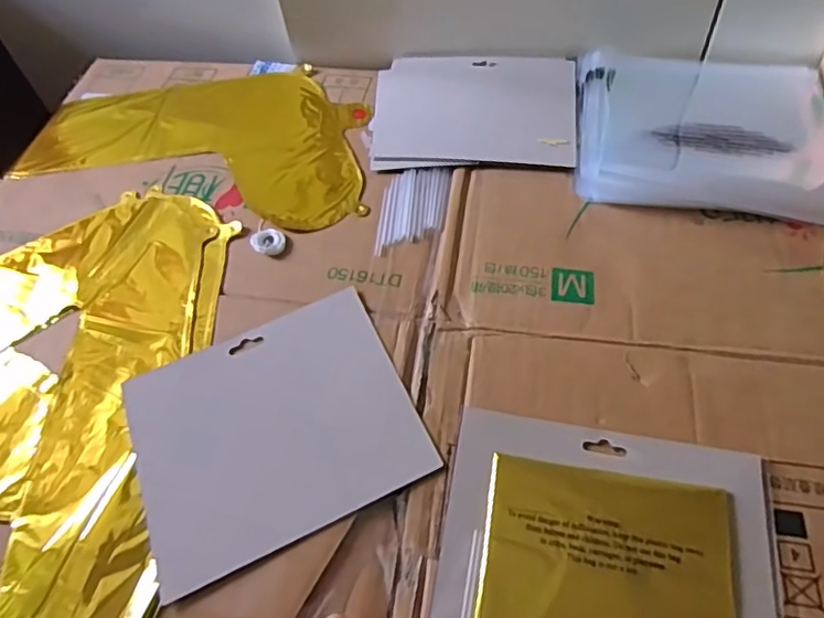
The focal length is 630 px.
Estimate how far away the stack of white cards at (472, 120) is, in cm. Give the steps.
Opposite edges: (369, 121), (576, 120)
Physical size ≈ 21.2 cm
Size in the image = sqrt((576 - 369)^2 + (121 - 120)^2) = 207 px
Distance = focal length * physical size / size in the image = 630 * 21.2 / 207 = 64.5 cm
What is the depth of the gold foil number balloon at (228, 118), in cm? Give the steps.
Opposite edges: (25, 149), (368, 213)
Physical size ≈ 37.5 cm
Size in the image = sqrt((368 - 25)^2 + (213 - 149)^2) = 349 px
Distance = focal length * physical size / size in the image = 630 * 37.5 / 349 = 67.7 cm
